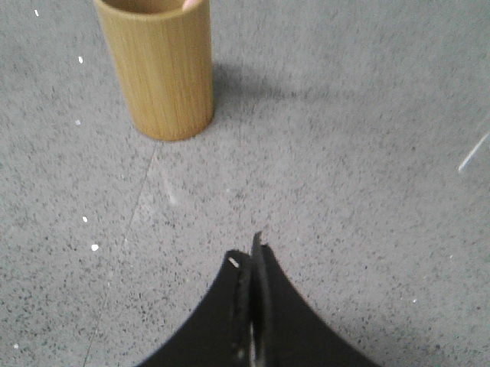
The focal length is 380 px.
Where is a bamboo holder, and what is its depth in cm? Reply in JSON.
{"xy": [158, 41], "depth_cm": 26.0}
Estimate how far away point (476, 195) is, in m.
0.325
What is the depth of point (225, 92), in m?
0.389
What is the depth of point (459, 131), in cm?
36.5
